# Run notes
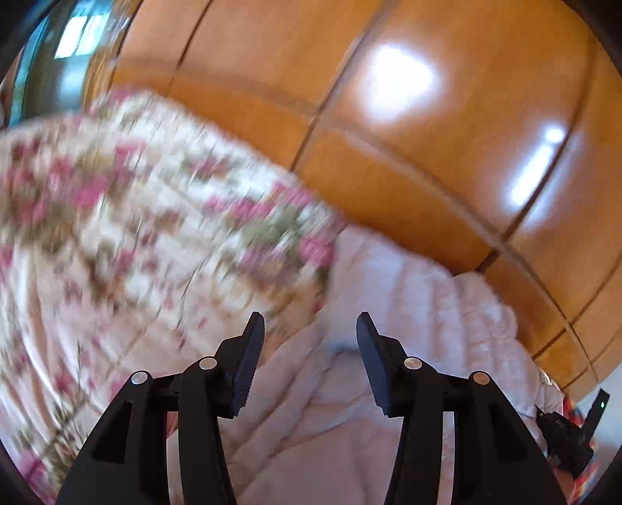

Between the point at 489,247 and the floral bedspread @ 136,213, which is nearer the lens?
floral bedspread @ 136,213
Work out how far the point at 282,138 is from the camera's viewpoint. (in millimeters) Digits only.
389
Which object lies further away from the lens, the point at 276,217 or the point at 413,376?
point at 276,217
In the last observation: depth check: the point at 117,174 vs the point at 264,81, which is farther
point at 264,81
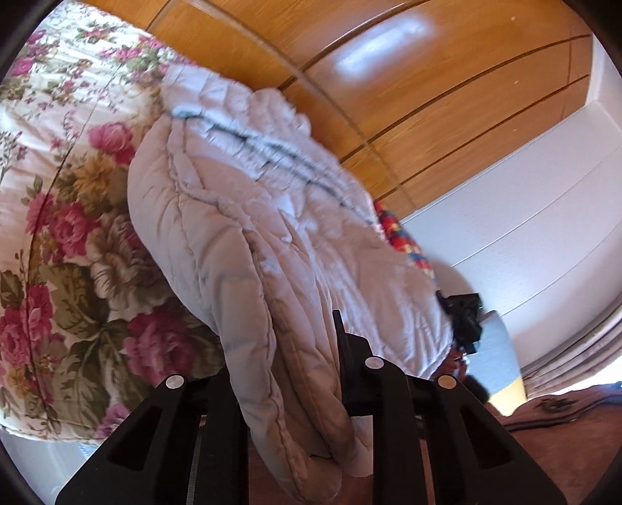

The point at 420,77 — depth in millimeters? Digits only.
542
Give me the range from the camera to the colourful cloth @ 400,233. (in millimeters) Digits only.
907
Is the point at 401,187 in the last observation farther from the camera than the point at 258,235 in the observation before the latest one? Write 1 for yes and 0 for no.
1
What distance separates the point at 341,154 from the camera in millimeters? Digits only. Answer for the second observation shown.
815
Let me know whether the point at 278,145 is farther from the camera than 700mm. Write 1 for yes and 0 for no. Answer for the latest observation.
0
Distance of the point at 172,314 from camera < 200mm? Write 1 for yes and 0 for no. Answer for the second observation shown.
1
